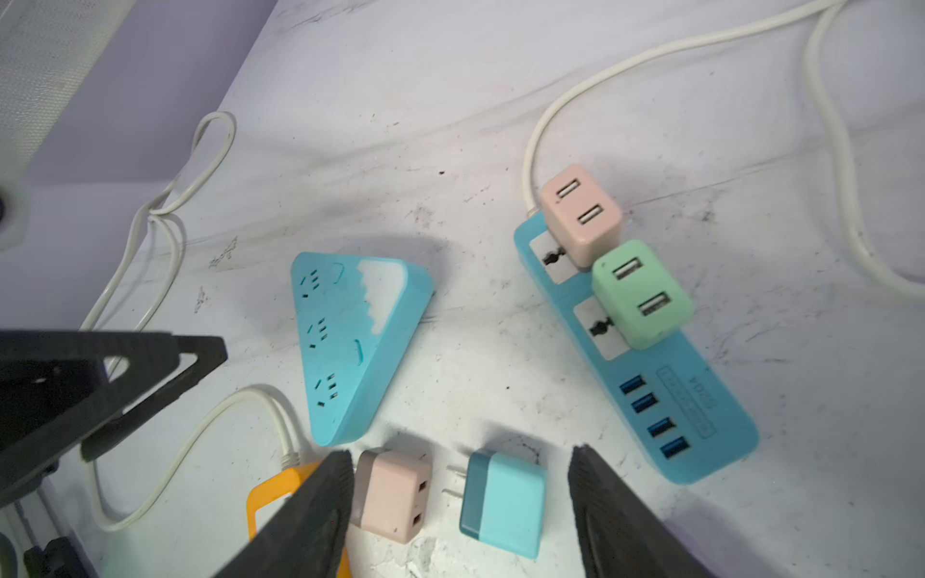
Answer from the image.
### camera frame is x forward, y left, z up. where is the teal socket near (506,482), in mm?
(184, -28, -108)

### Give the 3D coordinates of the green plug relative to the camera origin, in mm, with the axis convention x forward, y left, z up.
(142, -83, -10)

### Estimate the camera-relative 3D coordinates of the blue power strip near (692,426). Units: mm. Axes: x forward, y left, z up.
(160, -116, -68)

